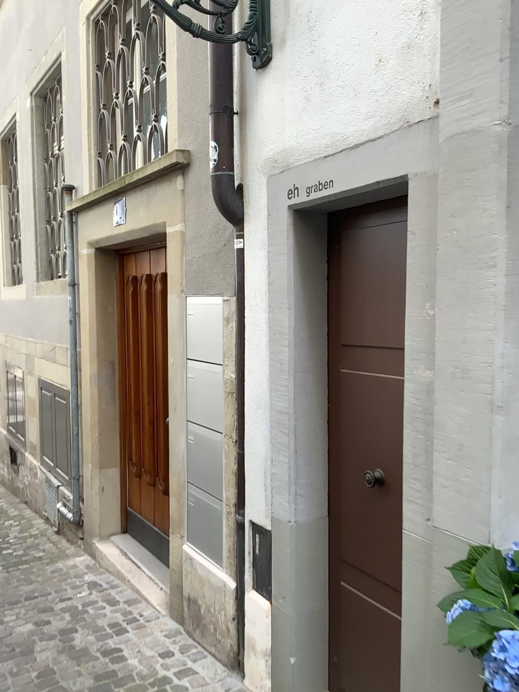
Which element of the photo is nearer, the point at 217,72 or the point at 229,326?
the point at 217,72

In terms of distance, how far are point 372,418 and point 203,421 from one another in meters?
1.11

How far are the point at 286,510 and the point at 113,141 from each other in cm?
286

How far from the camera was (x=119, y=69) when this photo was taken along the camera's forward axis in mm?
4157

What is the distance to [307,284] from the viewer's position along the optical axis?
7.96 ft

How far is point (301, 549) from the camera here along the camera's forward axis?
2.48 meters

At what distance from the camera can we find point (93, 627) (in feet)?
11.3

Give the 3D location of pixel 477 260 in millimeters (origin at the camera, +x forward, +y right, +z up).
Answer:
(1607, 548, 214)

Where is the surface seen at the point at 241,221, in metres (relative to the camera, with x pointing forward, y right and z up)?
(2.64, -0.07, 0.51)

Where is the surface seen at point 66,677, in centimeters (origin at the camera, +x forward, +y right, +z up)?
(293, -89, -153)

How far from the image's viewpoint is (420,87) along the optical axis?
176cm

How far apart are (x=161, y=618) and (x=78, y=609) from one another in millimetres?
584

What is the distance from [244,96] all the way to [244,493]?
164 cm

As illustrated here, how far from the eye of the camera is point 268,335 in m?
2.47

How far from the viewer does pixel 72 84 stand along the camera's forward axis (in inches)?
193

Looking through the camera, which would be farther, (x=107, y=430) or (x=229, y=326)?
(x=107, y=430)

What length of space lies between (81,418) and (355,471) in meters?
2.91

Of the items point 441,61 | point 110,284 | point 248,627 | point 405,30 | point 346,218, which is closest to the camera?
point 441,61

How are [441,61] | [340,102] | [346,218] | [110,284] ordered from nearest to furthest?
[441,61], [340,102], [346,218], [110,284]

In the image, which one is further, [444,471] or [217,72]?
[217,72]

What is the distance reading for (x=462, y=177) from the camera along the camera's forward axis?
64.4 inches

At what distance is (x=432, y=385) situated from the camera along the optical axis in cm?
176

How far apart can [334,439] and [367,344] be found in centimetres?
45
